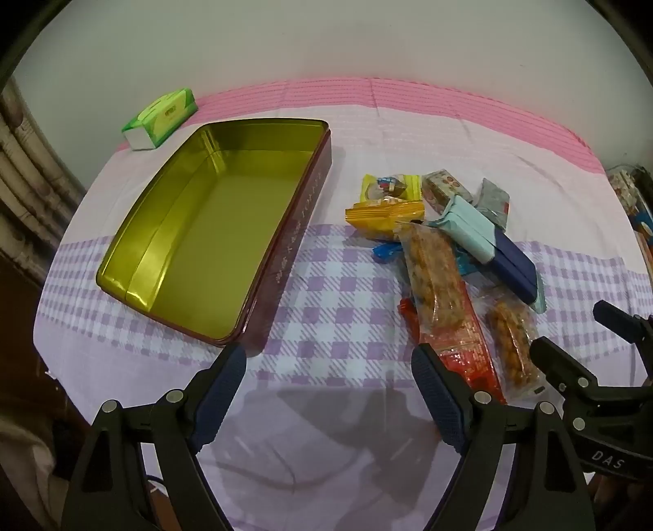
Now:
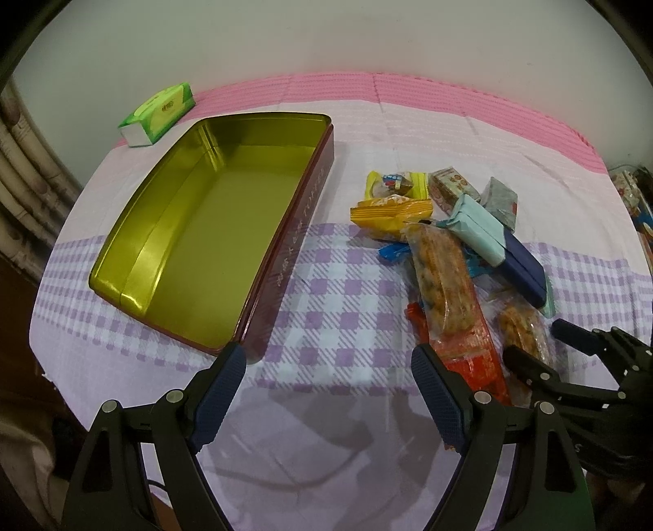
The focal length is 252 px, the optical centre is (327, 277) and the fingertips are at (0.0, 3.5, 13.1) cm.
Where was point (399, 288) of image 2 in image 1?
[392, 285]
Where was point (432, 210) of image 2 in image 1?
[423, 211]
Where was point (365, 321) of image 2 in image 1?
[360, 316]
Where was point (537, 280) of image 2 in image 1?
[528, 277]
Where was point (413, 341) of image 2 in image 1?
[406, 335]
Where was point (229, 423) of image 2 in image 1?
[230, 416]
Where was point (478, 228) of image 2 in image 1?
[468, 227]
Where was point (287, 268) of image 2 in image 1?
[286, 266]
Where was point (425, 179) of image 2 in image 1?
[418, 181]
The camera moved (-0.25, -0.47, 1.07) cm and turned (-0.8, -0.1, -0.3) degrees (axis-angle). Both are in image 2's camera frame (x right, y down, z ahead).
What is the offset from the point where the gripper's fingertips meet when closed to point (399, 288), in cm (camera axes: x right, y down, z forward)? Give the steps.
Same point in image 1: (392, 285)
Lens distortion: small
With the camera's turn undone = (392, 285) rotated by (0.8, 0.1, 0.3) degrees = (392, 282)
Shift in x = 392 − 399 = -7 px, too small to triangulate
Depth by eye ≈ 18.8 cm
Right of the camera ≈ 5.5 cm
Down from the camera ≈ 0.9 cm
From the fingertips = (right, down, depth) − fingertips = (5.5, 0.9, 18.8) − (0.0, 3.5, 13.1) = (5.5, -2.6, 5.7) cm
Is that point where the fingertips would close? no
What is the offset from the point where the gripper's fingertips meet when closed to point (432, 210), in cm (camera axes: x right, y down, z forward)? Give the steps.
Same point in image 1: (423, 211)
Lens distortion: small
With the camera's turn undone = (423, 211) rotated by (0.8, 0.1, 0.3) degrees = (424, 208)
Shift in x = 424 − 432 = -8 px, too small to triangulate
Depth by eye ≈ 18.0 cm
Right of the camera ≈ 8.2 cm
Down from the camera ≈ -5.2 cm
From the fingertips = (right, down, depth) − fingertips = (8.2, -5.2, 18.0) − (0.0, 3.5, 13.1) = (8.2, -8.7, 4.9) cm
Is that point where the fingertips would close? no
